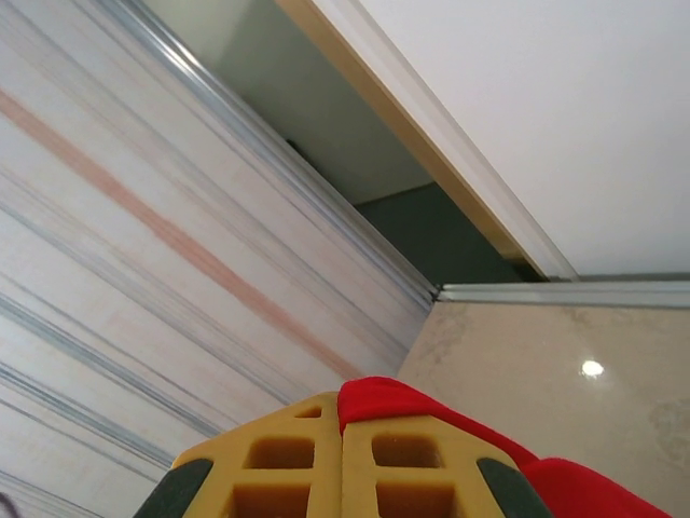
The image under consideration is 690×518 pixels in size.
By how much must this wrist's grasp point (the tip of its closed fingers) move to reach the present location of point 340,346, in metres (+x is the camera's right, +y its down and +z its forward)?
(-0.005, 0.151, 0.777)

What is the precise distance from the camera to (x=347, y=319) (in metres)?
0.883

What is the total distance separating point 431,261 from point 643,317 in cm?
196.7

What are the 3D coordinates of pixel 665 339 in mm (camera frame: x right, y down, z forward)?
(403, 103, 524)

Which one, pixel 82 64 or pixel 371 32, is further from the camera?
pixel 82 64

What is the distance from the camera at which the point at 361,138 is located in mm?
3237

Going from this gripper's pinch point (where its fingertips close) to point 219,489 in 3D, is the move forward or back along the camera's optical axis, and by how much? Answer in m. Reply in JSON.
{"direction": "back", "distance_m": 0.037}

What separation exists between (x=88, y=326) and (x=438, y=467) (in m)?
0.719

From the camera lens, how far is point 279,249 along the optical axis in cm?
81.7

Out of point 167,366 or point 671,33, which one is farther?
point 167,366

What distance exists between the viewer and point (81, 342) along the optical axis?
0.647 m

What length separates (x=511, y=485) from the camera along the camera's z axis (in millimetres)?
57

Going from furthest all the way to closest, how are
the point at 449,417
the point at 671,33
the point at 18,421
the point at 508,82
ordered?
the point at 18,421
the point at 508,82
the point at 671,33
the point at 449,417

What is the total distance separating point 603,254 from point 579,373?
22.1 cm

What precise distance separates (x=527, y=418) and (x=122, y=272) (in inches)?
25.64

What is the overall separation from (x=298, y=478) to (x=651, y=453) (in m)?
0.556

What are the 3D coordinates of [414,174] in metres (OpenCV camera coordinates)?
(0.555, -0.632, 3.271)

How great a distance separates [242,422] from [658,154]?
0.743 m

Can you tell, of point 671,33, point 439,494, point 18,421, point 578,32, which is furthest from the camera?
point 18,421

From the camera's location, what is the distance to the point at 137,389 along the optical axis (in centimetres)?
68.3

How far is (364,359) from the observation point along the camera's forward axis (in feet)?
2.940

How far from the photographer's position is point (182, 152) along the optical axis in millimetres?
736

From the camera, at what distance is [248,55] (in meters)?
3.121

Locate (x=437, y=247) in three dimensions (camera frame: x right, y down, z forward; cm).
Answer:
(57.6, -5.3, 258.6)

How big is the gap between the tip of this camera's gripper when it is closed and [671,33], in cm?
49.6

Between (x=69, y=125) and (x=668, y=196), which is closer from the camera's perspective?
(x=668, y=196)

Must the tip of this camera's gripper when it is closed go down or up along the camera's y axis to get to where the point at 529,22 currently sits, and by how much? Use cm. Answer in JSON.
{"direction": "up", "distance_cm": 28.8}
